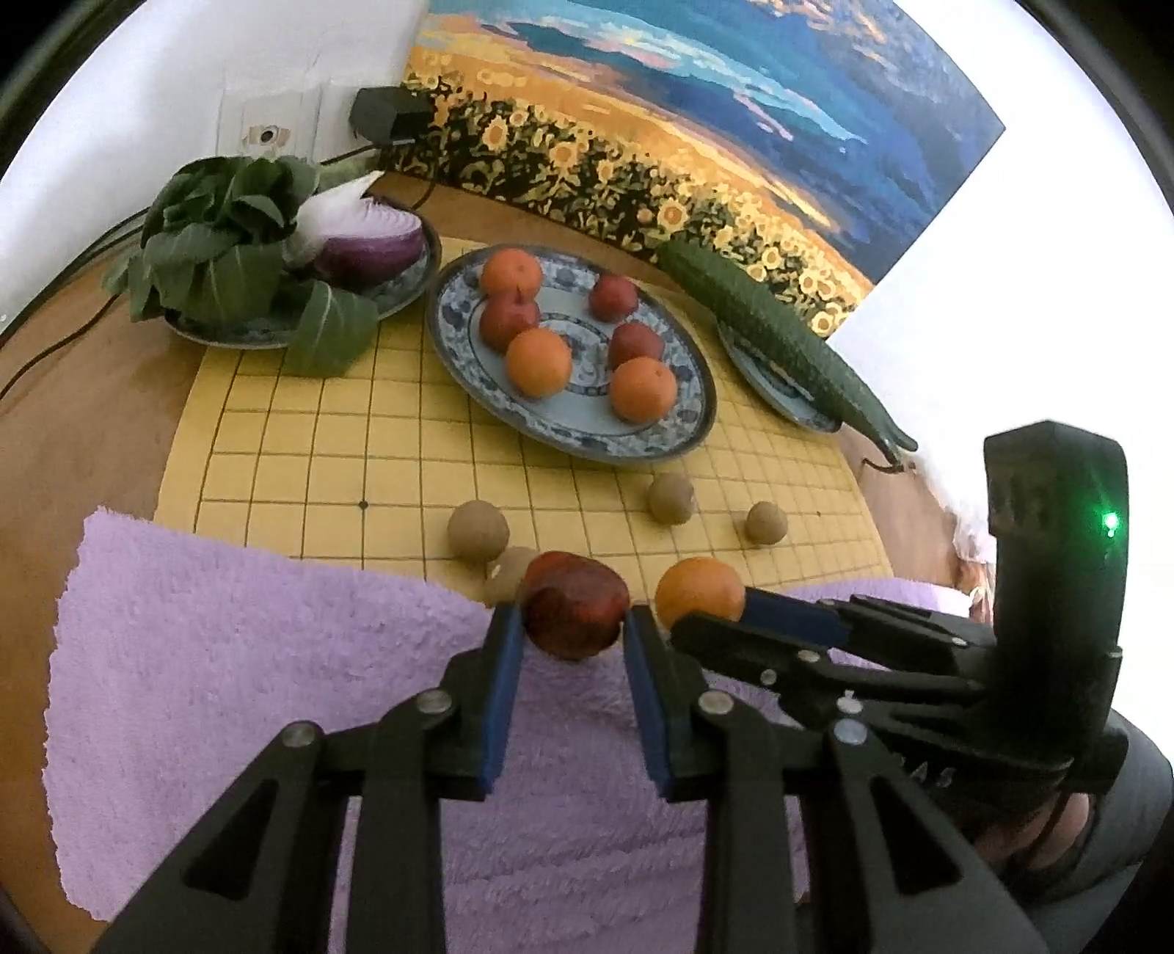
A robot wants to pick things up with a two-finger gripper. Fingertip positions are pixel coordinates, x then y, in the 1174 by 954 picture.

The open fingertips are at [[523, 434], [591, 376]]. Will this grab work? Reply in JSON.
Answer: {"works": false, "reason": "slips"}

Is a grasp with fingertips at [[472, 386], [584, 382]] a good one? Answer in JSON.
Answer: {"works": true}

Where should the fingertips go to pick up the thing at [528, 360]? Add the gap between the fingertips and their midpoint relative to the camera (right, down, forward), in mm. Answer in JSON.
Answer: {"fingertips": [[481, 361], [579, 402]], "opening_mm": 53, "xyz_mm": [-18, -58, 213]}

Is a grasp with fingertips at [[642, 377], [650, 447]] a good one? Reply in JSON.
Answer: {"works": true}

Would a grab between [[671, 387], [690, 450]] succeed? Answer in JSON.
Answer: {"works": false, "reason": "misses"}

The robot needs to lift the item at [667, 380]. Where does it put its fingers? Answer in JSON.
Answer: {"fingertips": [[606, 368], [663, 443]]}

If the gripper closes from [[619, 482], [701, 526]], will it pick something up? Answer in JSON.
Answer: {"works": false, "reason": "blocked"}

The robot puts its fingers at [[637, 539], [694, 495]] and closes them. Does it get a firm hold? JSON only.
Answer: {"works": true}

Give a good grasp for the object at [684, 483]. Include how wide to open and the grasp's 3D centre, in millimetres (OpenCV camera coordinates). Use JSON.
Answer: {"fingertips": [[619, 534], [699, 487]], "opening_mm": 64, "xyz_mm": [47, 4, 216]}

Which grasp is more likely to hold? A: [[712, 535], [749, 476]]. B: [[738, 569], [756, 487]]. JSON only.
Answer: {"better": "B", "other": "slips"}

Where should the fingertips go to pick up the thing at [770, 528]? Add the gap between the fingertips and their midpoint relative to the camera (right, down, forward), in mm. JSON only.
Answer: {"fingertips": [[743, 570], [763, 495]], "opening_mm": 62, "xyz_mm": [106, 16, 237]}

